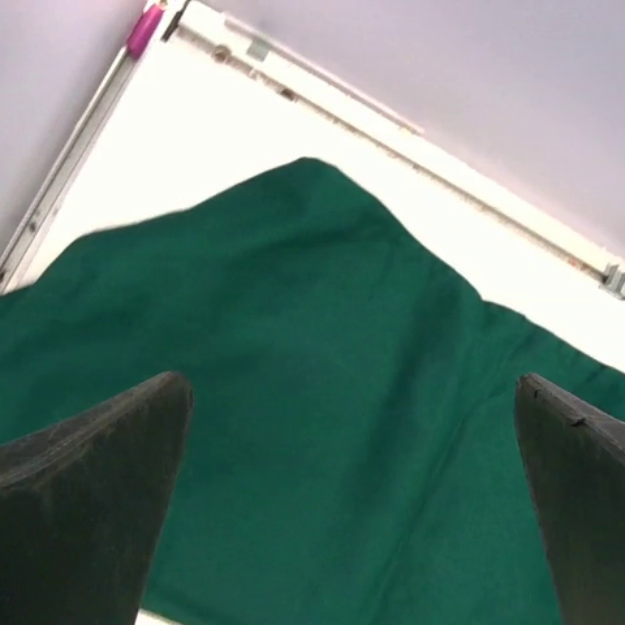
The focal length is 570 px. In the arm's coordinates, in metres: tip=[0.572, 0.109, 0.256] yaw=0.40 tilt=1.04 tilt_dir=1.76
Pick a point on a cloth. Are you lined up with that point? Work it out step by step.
Cloth: pixel (350, 520)
Where the gripper would land if lowered vertically: (242, 383)
Gap right in the image ~ 0.076 m
Gap up in the image ~ -0.093 m
Image right, in the arm's axes = (cos(yaw), sin(yaw)) = (cos(0.40), sin(0.40)) = (0.921, 0.389)
Image up, in the arm's axes = (-sin(yaw), cos(yaw)) = (-0.389, 0.921)
Move = gap right * image right + gap up * image up = 0.076 * (0.921, 0.389) + (-0.093) * (-0.389, 0.921) = (0.106, -0.056) m
New position = tip + move = (0.572, 0.109) + (0.106, -0.056) = (0.678, 0.053) m
Length of the move = sqrt(0.106**2 + (-0.056)**2) = 0.120 m
Lined up (within 0.02 m)? 0.120 >= 0.02, so no
